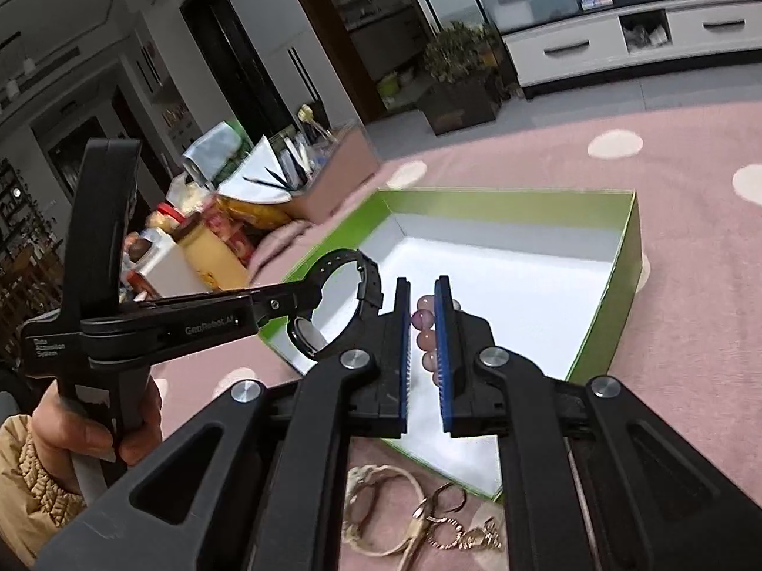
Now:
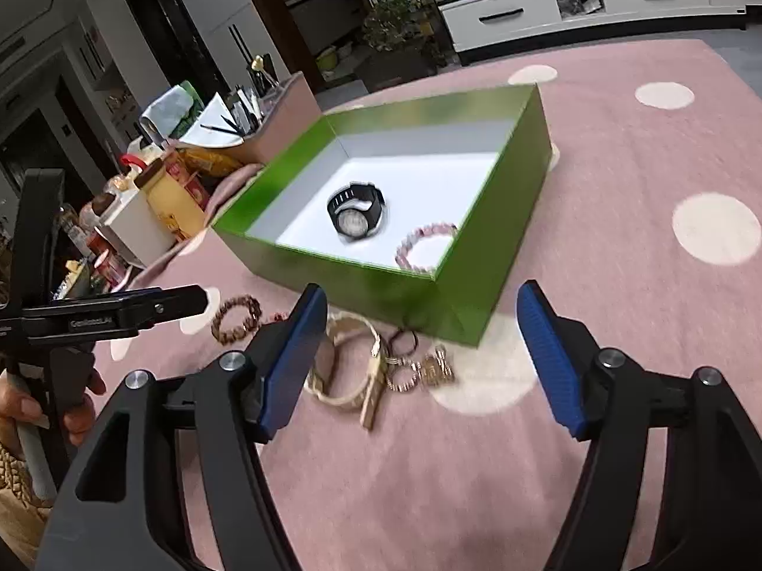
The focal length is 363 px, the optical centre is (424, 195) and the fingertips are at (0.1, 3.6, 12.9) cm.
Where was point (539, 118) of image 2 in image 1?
[635, 230]
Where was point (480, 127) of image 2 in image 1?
[563, 230]
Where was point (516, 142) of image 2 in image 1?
[618, 273]
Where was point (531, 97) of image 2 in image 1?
[631, 210]
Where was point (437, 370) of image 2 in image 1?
[484, 542]
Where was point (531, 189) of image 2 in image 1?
[620, 322]
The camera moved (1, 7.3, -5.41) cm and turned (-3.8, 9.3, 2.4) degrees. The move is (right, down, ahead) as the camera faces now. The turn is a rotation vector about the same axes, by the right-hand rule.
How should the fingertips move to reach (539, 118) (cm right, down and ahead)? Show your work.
In image 1: (635, 230)
Lens distortion: too large to triangulate
Depth ≈ 28.7 cm
Right of the camera ≈ 9.6 cm
Down from the camera ≈ -6.4 cm
From the fingertips = (right, down, depth) − fingertips = (9.6, -6.4, 28.7) − (0.1, 3.6, 12.9) = (9.5, -10.0, 15.8) cm
Between the fingers? no
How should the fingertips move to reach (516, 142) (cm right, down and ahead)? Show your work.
In image 1: (618, 273)
Lens distortion: too large to triangulate
Depth ≈ 24.3 cm
Right of the camera ≈ 6.3 cm
Down from the camera ≈ -3.7 cm
From the fingertips = (right, down, depth) − fingertips = (6.3, -3.7, 24.3) − (0.1, 3.6, 12.9) = (6.2, -7.3, 11.4) cm
Between the fingers? no
